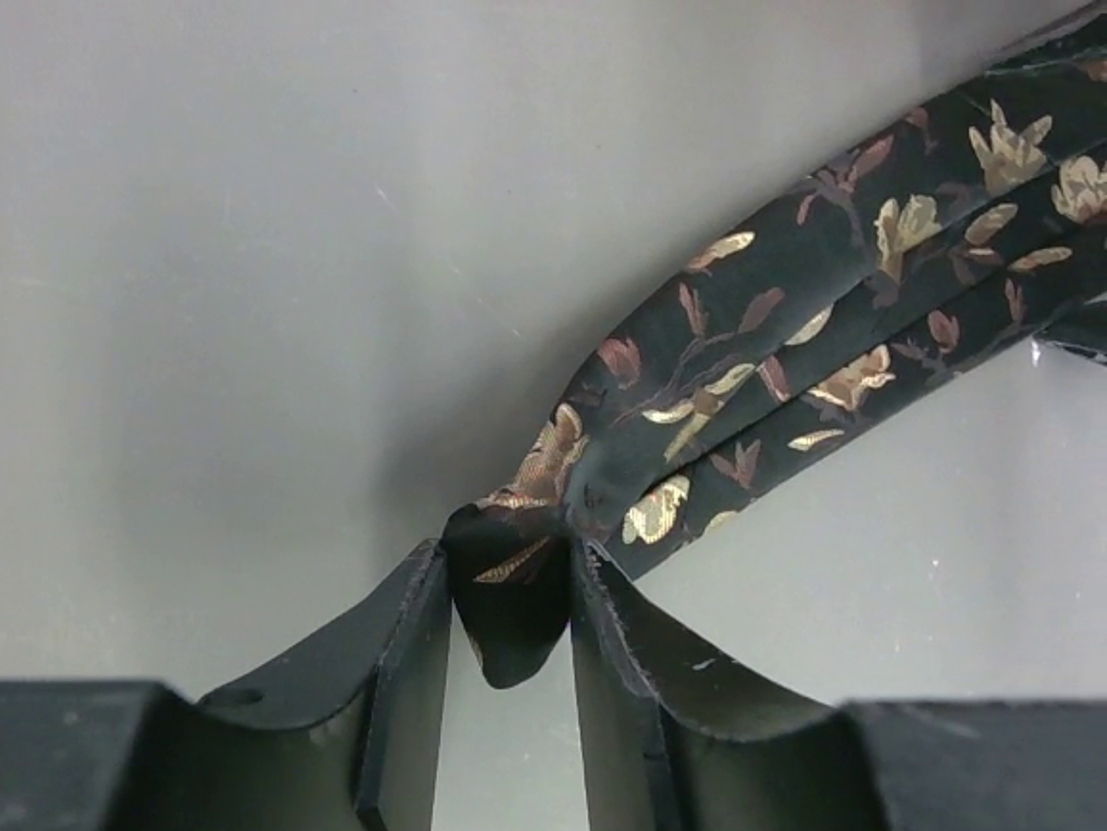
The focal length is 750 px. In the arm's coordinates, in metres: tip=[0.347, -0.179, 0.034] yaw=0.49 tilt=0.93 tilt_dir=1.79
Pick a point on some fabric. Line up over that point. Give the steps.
Fabric: pixel (947, 240)
Spot straight below the gripper: (508, 557)
Error right in the picture ~ 0.126 m
Error up in the picture ~ 0.078 m
Picture right, in the arm's axes = (cos(yaw), sin(yaw)) = (cos(0.49), sin(0.49)) = (0.882, 0.471)
Picture up, in the arm's axes = (-sin(yaw), cos(yaw)) = (-0.471, 0.882)
Move = error right * picture right + error up * picture up = 0.126 * (0.882, 0.471) + 0.078 * (-0.471, 0.882) = (0.074, 0.128) m
New position = tip + move = (0.347, -0.179) + (0.074, 0.128) = (0.421, -0.051) m
Distance to move = sqrt(0.074**2 + 0.128**2) = 0.148 m
Lined up before the move (within 0.02 m)? 0.148 >= 0.02, so no
